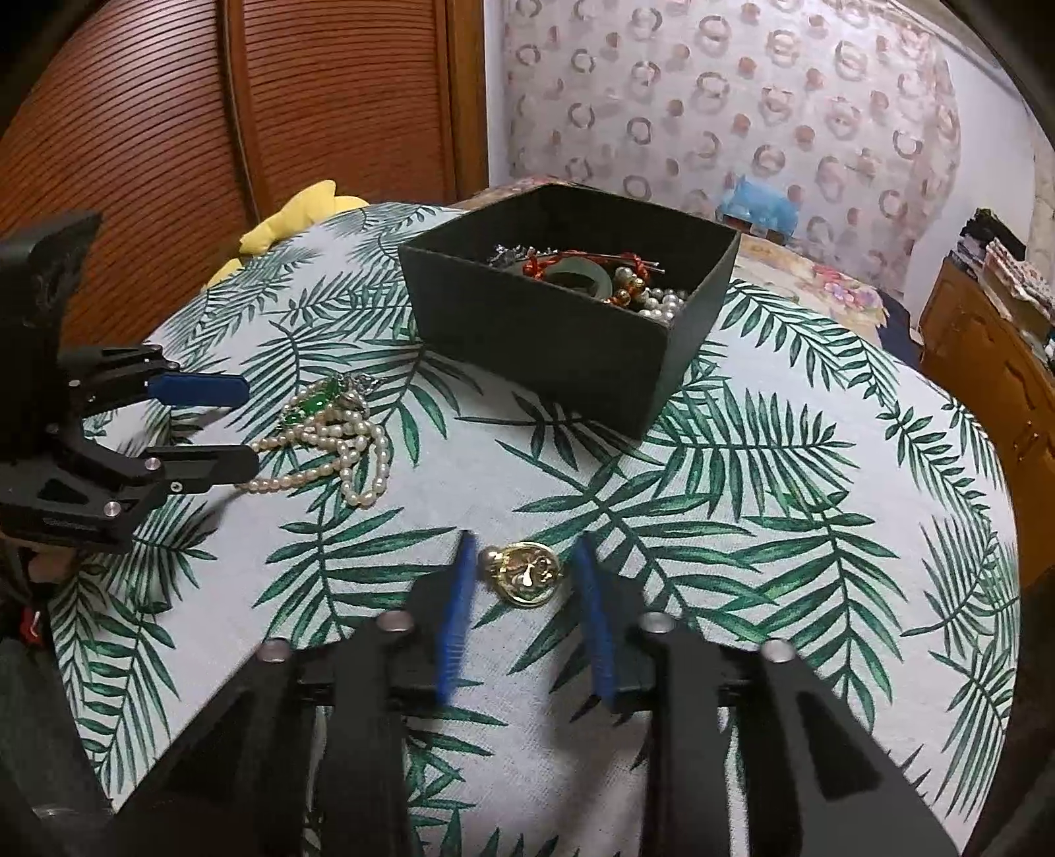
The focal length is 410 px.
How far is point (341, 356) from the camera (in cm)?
20.4
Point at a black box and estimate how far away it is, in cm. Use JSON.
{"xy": [606, 361], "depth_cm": 13.8}
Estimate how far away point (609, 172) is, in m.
1.710
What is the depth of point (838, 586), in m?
0.111
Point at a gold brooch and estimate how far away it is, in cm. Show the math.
Pixel: (525, 572)
Edges: (492, 579), (561, 569)
Apparent size = √((561 − 492)² + (579 − 569)²) = 70 px
Physical size ≈ 2.2 cm
Depth = focal length × physical size ÷ apparent size = 410 × 2.2 ÷ 70 = 12.9 cm
